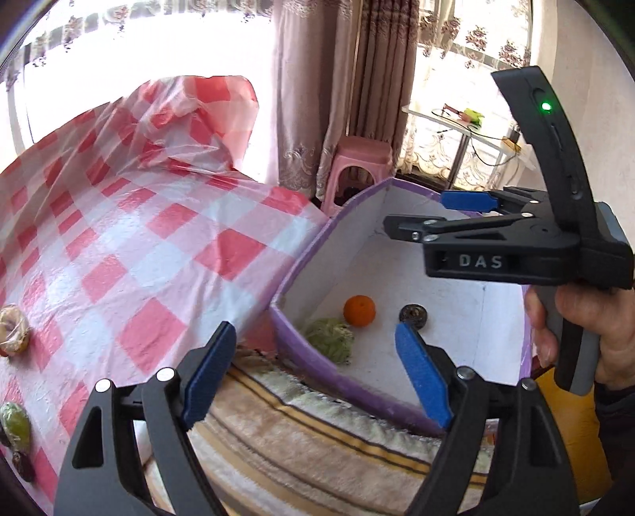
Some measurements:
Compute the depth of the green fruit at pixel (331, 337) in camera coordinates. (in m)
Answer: 0.256 metres, roughly.
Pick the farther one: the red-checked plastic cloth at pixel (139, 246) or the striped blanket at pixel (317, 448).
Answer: The red-checked plastic cloth, by depth.
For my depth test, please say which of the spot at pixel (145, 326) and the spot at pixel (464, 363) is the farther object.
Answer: The more distant is the spot at pixel (464, 363).
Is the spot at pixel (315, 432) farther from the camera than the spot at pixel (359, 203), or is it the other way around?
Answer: The spot at pixel (359, 203) is more distant.
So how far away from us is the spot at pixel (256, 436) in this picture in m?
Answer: Approximately 0.123 metres.
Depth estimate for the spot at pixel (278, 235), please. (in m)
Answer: It's about 0.255 metres away.
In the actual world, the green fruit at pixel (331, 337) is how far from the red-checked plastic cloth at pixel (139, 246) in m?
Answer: About 0.245 metres, straight-line.
